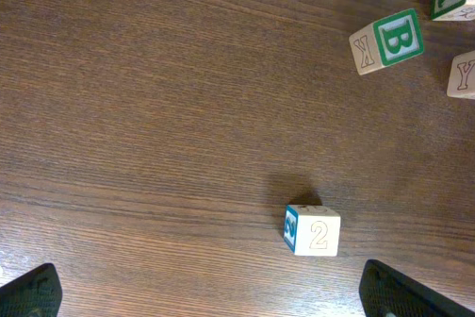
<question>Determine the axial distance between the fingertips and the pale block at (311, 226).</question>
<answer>4.0in.</answer>
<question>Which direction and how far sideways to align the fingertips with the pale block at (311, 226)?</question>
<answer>Right: 2.7in.</answer>
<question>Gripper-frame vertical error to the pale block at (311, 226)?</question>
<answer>Down: 2.2in.</answer>
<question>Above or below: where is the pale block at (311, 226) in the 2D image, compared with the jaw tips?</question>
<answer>Above.</answer>
